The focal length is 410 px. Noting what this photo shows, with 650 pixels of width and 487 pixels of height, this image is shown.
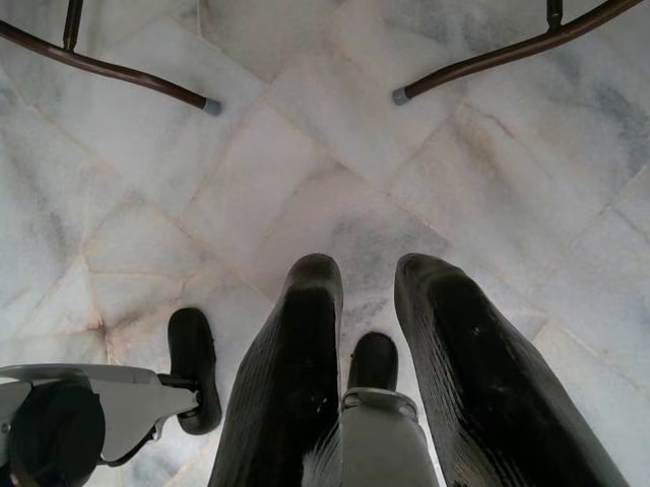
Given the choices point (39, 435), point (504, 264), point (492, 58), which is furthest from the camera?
point (504, 264)

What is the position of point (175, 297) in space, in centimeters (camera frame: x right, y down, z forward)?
(-25.6, 9.6, 68.9)

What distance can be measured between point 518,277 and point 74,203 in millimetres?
771

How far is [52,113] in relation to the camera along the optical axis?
2.505 ft

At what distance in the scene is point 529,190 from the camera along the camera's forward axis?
25.79 inches

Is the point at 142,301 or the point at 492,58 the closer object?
the point at 492,58

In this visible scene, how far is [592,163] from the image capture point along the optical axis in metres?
0.651

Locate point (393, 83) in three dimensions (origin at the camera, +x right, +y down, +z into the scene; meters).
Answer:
(0.114, -0.269, 0.698)

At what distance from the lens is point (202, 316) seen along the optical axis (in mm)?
674

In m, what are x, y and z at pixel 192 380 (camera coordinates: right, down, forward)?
(-0.195, 0.204, 0.593)

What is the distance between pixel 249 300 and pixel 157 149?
319 millimetres

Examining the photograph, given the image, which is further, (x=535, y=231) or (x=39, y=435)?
(x=535, y=231)

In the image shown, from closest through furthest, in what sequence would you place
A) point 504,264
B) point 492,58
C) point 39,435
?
point 39,435 < point 492,58 < point 504,264

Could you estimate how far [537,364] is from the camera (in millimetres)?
64

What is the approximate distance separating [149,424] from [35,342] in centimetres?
40.2

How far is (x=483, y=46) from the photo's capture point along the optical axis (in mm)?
690

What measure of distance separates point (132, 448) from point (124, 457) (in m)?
0.013

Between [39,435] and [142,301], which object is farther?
[142,301]

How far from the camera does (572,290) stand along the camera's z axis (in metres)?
0.633

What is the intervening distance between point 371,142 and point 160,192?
14.79 inches

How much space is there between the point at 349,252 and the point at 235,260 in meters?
0.193

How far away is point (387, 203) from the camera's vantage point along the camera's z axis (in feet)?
2.210

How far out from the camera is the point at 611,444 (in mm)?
607
